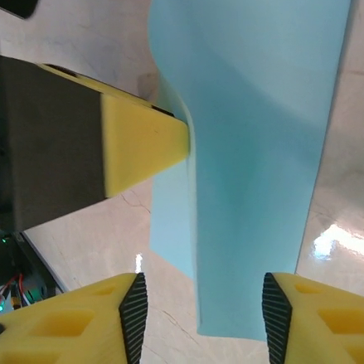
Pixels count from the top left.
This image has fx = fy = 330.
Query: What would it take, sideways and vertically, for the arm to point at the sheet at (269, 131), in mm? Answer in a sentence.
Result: Lining up the fingers on the sheet at (269, 131) means moving them 27 mm to the right and 26 mm up.
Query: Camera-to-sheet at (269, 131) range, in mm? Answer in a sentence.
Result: The sheet at (269, 131) has a depth from the camera of 132 mm.
